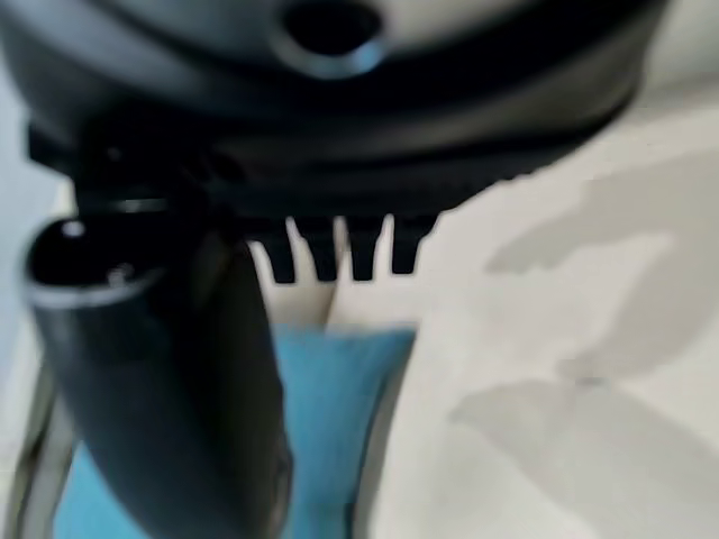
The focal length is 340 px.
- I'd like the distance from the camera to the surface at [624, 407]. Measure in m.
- 0.201 m
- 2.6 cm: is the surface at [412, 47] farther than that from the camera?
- Yes
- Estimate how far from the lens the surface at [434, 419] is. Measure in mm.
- 304 mm
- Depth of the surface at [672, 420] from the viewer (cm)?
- 18.4 cm
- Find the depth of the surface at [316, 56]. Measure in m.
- 0.044 m
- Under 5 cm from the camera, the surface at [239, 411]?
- No
